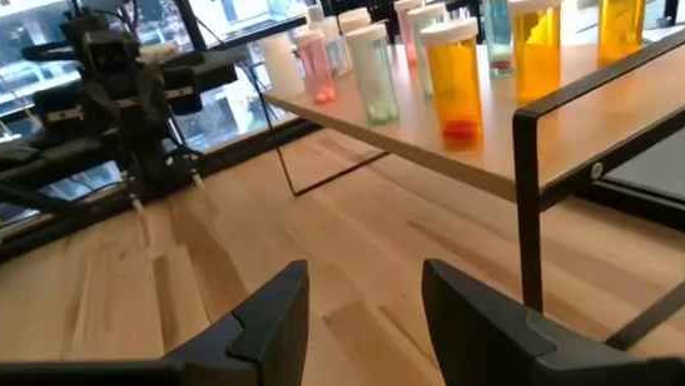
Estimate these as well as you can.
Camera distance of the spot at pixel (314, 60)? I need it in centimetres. around 36.0 cm
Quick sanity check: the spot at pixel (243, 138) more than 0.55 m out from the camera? yes
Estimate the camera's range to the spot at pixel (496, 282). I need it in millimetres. around 334 mm
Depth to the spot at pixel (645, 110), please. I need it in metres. around 0.207 m
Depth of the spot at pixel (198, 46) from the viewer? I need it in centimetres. around 144.9 cm
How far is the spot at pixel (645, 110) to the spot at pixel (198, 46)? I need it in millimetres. around 1490 mm
